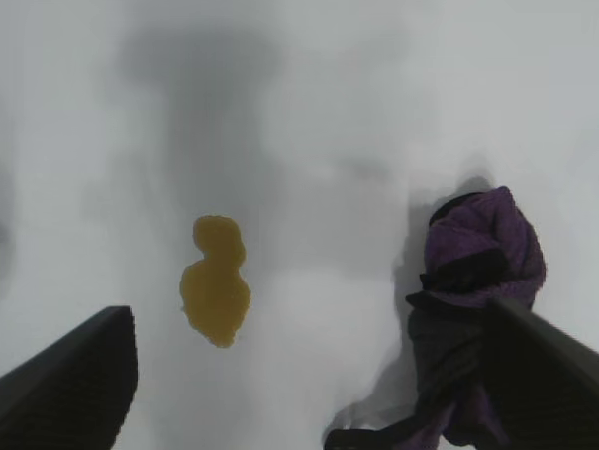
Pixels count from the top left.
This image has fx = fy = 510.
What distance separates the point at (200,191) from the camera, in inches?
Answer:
11.5 in
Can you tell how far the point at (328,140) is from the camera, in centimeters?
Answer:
26.7 cm
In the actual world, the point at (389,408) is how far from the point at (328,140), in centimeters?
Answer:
14.0 cm
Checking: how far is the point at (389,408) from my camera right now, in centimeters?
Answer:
25.9 cm
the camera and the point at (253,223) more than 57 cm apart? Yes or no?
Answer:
No
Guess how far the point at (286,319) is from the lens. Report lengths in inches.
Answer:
10.8 in
